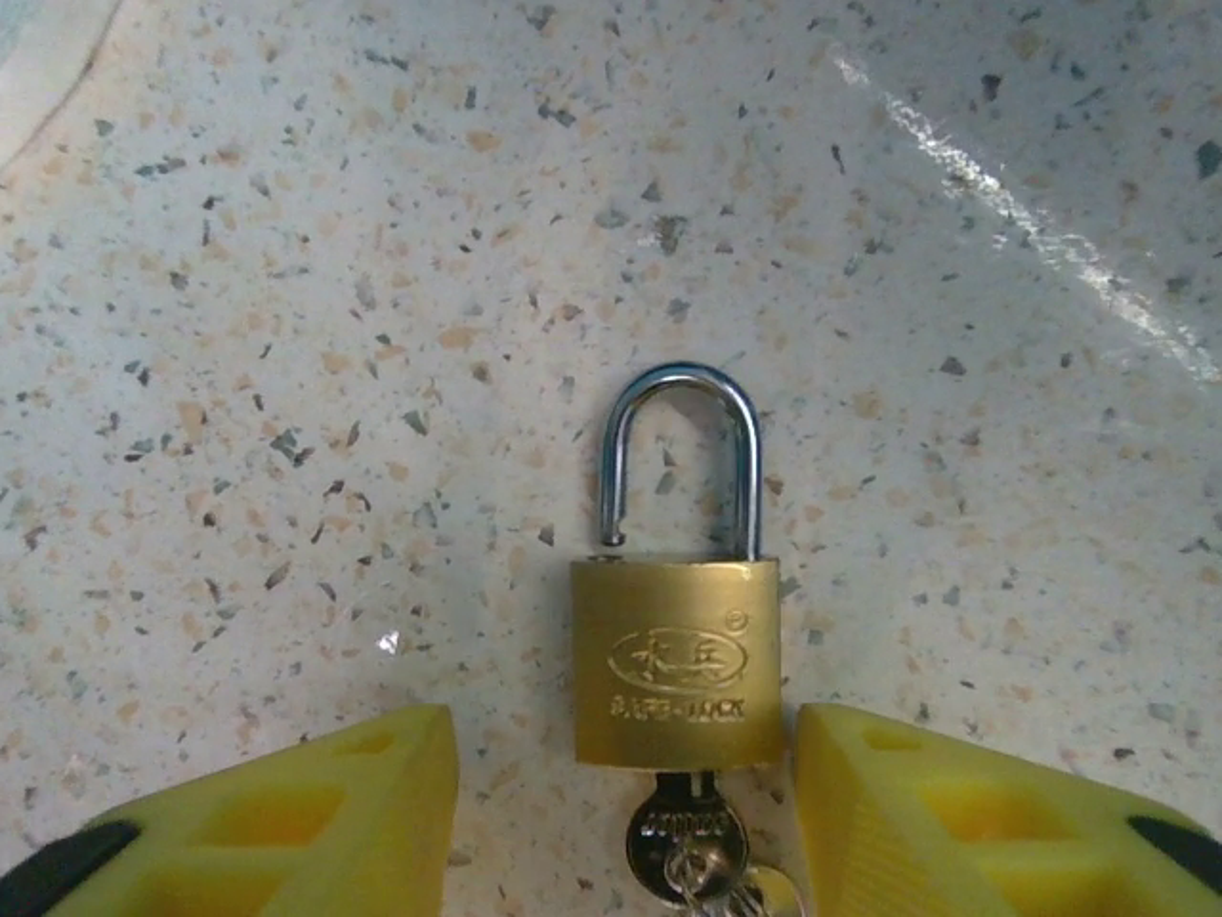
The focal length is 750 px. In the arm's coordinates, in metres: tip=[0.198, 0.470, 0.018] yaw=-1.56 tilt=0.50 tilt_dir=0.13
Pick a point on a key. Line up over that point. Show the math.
Key: at (684, 841)
Spot straight below the gripper: (624, 743)
Offset right in the picture: about 0.007 m
Offset up in the picture: about -0.013 m
Picture right, in the arm's axes = (cos(yaw), sin(yaw)) = (cos(-1.56), sin(-1.56)) = (0.011, -1.000)
Picture up, in the arm's axes = (-sin(yaw), cos(yaw)) = (1.000, 0.011)
Move = offset right * picture right + offset up * picture up = 0.007 * (0.011, -1.000) + (-0.013) * (1.000, 0.011) = (-0.013, -0.007) m
Goal = tip + move = (0.198, 0.470) + (-0.013, -0.007) = (0.185, 0.463) m
Length of the move = sqrt((-0.013)^2 + (-0.007)^2) = 0.015 m
Lined up to begin with (within 0.02 m)? 0.015 < 0.02, so yes
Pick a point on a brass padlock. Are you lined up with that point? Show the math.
Brass padlock: at (676, 635)
Spot straight below the gripper: (624, 743)
Offset right in the picture: about 0.006 m
Offset up in the picture: about 0.014 m
Picture right, in the arm's axes = (cos(yaw), sin(yaw)) = (cos(-1.56), sin(-1.56)) = (0.011, -1.000)
Picture up, in the arm's axes = (-sin(yaw), cos(yaw)) = (1.000, 0.011)
Move = offset right * picture right + offset up * picture up = 0.006 * (0.011, -1.000) + 0.014 * (1.000, 0.011) = (0.014, -0.006) m
Goal = tip + move = (0.198, 0.470) + (0.014, -0.006) = (0.212, 0.464) m
Length of the move = sqrt(0.014^2 + (-0.006)^2) = 0.015 m
Lined up (within 0.02 m)? 0.015 < 0.02, so yes
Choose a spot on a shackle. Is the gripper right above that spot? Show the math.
Shackle: at (697, 377)
Spot straight below the gripper: (624, 743)
Offset right in the picture: about 0.009 m
Offset up in the picture: about 0.046 m
Picture right, in the arm's axes = (cos(yaw), sin(yaw)) = (cos(-1.56), sin(-1.56)) = (0.011, -1.000)
Picture up, in the arm's axes = (-sin(yaw), cos(yaw)) = (1.000, 0.011)
Move = offset right * picture right + offset up * picture up = 0.009 * (0.011, -1.000) + 0.046 * (1.000, 0.011) = (0.046, -0.008) m
Goal = tip + move = (0.198, 0.470) + (0.046, -0.008) = (0.244, 0.462) m
Length of the move = sqrt(0.046^2 + (-0.008)^2) = 0.047 m
Lined up (within 0.02 m)? 0.047 >= 0.02, so no
